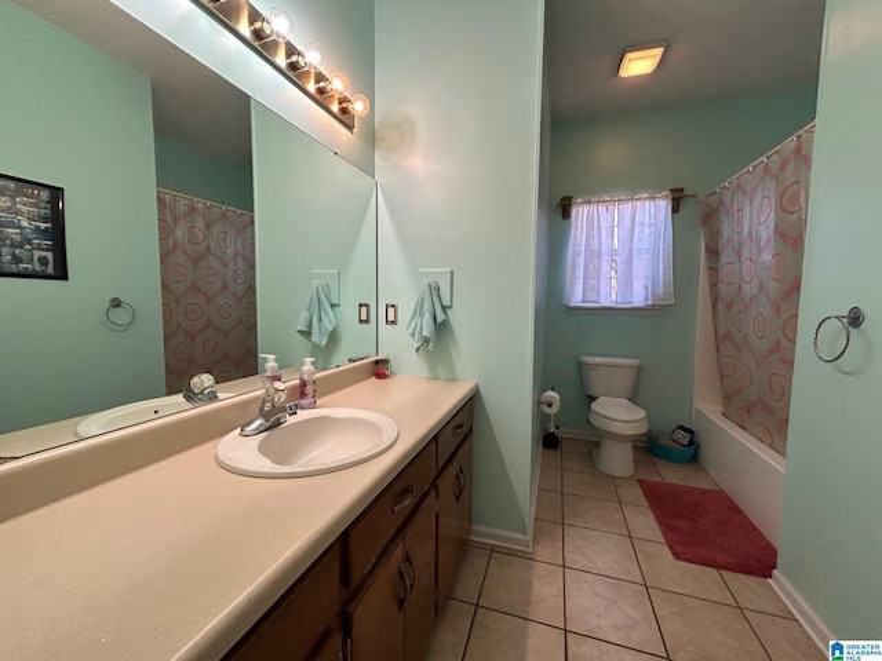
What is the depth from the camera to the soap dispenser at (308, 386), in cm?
114.8
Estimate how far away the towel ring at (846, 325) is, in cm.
105.9
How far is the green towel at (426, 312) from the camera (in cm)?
157.2
